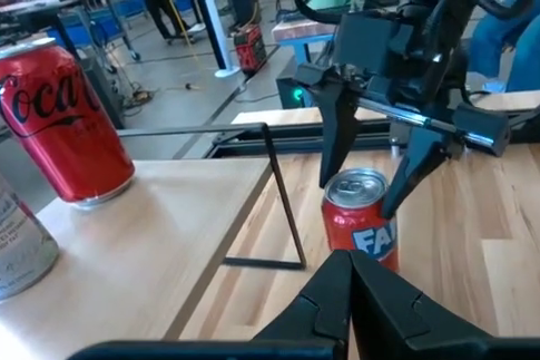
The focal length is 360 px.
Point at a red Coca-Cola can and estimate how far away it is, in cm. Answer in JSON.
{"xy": [33, 84], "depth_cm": 24.9}
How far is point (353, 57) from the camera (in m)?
0.246
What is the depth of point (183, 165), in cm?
33.9
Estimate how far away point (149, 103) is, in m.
3.681
